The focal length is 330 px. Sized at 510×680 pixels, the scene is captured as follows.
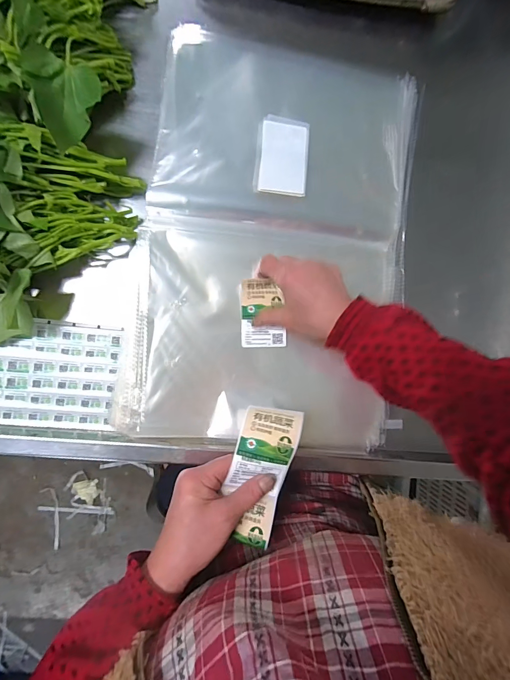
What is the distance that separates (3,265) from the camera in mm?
349

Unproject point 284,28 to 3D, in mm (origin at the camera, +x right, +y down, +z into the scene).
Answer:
(39, -404, 426)

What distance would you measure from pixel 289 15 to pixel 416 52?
18.7cm

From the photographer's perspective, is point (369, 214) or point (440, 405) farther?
point (369, 214)

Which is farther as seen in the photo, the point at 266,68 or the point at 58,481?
the point at 58,481

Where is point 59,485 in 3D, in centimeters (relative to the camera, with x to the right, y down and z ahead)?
(-64.9, 48.4, 108.7)

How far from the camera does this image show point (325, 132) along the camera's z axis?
0.416 m

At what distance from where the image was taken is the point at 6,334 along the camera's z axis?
371 millimetres

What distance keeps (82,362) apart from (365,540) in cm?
35.3

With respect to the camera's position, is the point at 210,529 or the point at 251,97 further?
the point at 251,97

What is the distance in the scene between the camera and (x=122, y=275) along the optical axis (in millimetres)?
401

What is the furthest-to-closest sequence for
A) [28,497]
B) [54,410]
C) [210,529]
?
1. [28,497]
2. [54,410]
3. [210,529]

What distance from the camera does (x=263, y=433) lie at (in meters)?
0.323

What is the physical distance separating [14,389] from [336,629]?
40.2 centimetres

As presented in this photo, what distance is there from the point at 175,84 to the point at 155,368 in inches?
13.75

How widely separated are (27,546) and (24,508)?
12.6cm

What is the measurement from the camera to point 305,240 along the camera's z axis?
0.412 meters

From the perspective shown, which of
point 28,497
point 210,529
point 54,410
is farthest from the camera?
point 28,497

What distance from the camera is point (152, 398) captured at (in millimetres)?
387

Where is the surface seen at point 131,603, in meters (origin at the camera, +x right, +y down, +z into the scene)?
(-0.099, 0.212, 0.264)

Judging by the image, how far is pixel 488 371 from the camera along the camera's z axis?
0.272m

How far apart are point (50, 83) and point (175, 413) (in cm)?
35.6

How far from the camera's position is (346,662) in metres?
0.183
